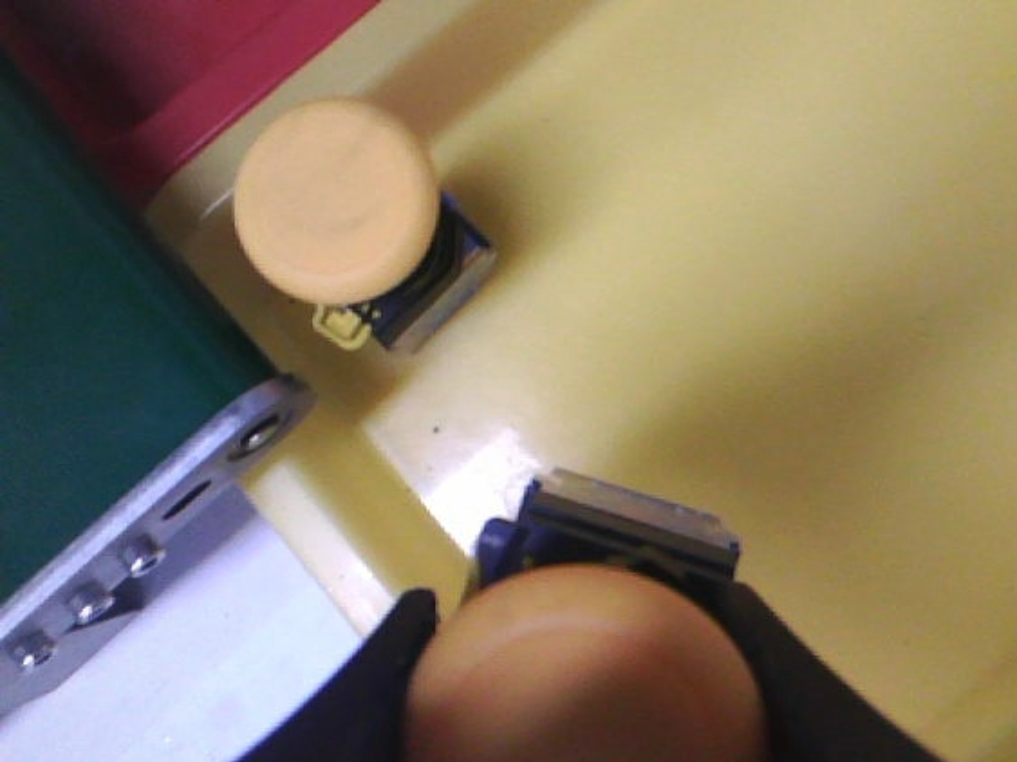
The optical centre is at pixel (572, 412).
**What is the position of the yellow button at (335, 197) expressed in the camera frame? Axes: x right, y down, z forward. Answer in millimeters.**
-44, -40, 167

